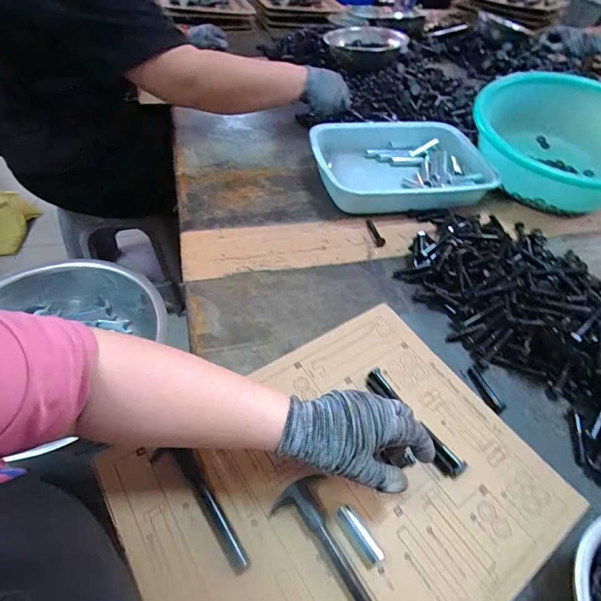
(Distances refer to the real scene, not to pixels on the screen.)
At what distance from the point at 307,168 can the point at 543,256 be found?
0.448 m

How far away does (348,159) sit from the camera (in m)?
0.796

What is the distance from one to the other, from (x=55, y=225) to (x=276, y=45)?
127.4 centimetres

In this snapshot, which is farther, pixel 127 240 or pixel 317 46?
pixel 127 240

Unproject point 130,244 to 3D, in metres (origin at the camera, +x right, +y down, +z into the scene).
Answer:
(-0.771, -0.256, 1.775)

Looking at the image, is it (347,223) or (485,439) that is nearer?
(485,439)

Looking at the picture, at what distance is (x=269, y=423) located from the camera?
0.314 meters

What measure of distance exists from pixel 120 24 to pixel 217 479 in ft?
2.680

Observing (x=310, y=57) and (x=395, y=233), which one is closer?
(x=395, y=233)

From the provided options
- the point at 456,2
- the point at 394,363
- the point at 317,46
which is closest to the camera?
the point at 394,363

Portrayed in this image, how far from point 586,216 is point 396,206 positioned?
38.7cm

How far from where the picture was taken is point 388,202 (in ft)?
2.180

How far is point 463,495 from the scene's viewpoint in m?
0.381

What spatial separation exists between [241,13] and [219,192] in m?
0.967

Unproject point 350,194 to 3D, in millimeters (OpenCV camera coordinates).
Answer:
(82, -174, 642)

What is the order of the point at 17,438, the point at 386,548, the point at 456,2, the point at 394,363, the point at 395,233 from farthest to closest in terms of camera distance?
the point at 456,2
the point at 395,233
the point at 394,363
the point at 386,548
the point at 17,438

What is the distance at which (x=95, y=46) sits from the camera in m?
0.793

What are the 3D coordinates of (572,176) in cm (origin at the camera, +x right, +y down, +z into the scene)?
(46.7, -21.4, 67.4)

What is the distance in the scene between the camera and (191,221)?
0.647 meters

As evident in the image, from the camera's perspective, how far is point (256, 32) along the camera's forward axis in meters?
1.341

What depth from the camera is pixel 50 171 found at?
999mm

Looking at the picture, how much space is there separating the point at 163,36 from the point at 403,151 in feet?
1.745

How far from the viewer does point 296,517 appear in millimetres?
351
